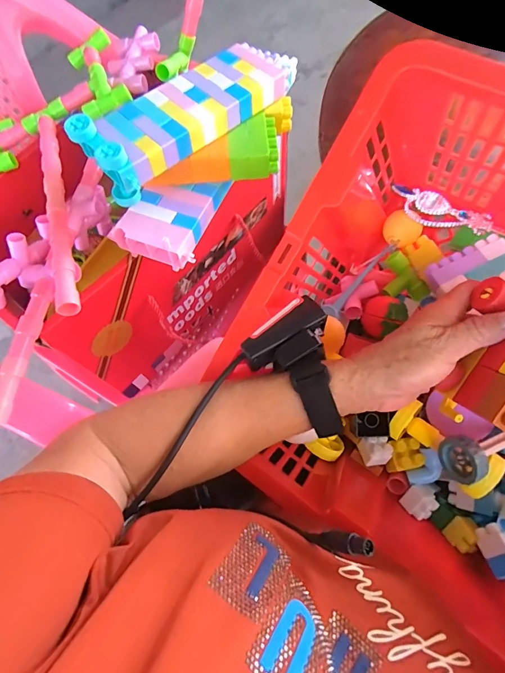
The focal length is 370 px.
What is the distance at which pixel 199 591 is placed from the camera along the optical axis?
18.1cm

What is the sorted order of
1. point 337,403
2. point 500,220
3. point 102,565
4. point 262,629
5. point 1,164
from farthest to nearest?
1. point 1,164
2. point 500,220
3. point 337,403
4. point 102,565
5. point 262,629

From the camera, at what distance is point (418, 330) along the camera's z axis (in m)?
0.261

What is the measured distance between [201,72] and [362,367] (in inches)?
12.28

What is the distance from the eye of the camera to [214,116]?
0.333 m

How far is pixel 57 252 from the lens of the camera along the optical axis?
335 millimetres

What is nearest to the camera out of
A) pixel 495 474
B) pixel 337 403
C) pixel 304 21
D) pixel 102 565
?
pixel 102 565

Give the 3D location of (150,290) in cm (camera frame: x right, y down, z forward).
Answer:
(-11.5, -5.2, 42.1)

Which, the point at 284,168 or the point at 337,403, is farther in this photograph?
the point at 284,168

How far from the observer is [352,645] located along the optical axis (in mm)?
202

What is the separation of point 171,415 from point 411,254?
0.289m

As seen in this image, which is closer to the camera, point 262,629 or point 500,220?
point 262,629

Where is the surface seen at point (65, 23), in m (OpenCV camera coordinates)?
(-0.255, -0.427, 0.505)

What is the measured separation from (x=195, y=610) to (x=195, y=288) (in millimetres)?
372

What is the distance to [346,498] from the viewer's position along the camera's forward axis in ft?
1.038

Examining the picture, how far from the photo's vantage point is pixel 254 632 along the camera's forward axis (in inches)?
6.82

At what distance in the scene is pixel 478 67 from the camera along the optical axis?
0.819 feet

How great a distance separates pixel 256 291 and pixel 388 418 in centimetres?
17.3

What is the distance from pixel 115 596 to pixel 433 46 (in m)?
0.379

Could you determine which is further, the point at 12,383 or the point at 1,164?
the point at 1,164

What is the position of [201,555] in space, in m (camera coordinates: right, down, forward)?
(-0.028, 0.120, 0.203)

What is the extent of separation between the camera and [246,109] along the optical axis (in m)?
0.350

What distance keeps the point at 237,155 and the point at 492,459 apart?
1.147 ft
